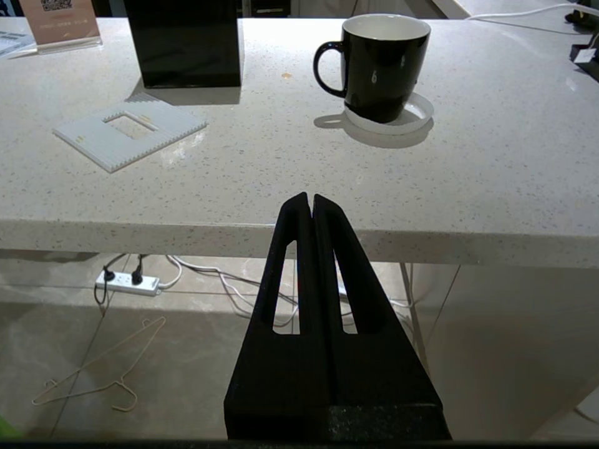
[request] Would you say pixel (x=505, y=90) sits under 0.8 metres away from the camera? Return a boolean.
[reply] True
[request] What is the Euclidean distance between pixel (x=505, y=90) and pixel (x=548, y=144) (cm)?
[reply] I get 13.8 centimetres.
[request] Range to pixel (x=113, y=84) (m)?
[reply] Close to 0.554 metres.
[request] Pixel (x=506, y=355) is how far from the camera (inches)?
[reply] Approximately 27.4 inches.
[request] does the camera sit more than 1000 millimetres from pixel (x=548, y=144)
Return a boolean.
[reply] False
